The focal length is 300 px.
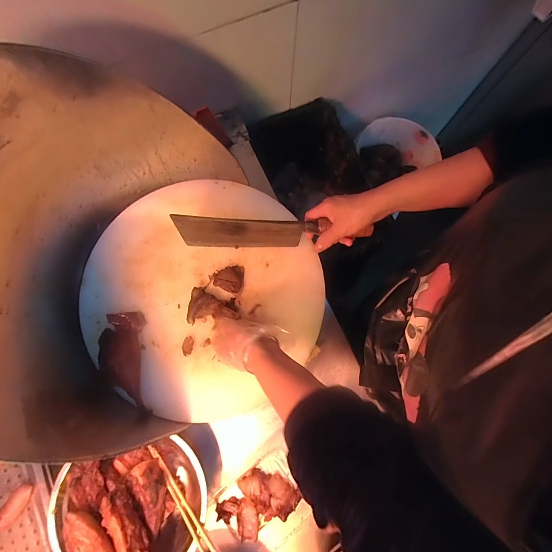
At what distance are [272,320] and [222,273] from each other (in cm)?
11.7

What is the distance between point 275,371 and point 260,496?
0.899 feet

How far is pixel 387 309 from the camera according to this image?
1.386ft

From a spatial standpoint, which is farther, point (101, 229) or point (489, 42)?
point (489, 42)

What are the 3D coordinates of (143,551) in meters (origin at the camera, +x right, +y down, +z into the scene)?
(-0.185, 0.385, 0.415)

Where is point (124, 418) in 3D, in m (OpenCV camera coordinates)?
(-0.221, 0.208, 0.434)

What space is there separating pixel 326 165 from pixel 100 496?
873 millimetres

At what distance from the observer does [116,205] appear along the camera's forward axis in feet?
1.798

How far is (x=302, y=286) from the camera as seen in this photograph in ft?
1.733

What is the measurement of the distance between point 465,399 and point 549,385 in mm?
46

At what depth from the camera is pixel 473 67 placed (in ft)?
3.525

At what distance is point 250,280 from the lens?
1.722 feet

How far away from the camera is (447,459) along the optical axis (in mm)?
187

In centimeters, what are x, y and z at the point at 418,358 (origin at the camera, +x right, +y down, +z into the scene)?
(13.1, 7.6, 27.2)

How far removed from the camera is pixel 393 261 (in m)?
0.684

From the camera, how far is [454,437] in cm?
18.7

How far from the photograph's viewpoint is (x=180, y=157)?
1.582ft

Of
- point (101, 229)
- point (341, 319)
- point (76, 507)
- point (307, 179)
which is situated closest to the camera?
point (76, 507)

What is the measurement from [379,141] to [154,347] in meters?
0.975

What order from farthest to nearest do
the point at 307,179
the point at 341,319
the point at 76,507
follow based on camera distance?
the point at 307,179, the point at 341,319, the point at 76,507

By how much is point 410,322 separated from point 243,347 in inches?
8.08

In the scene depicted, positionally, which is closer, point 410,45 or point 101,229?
point 101,229

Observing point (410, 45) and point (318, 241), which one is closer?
point (318, 241)
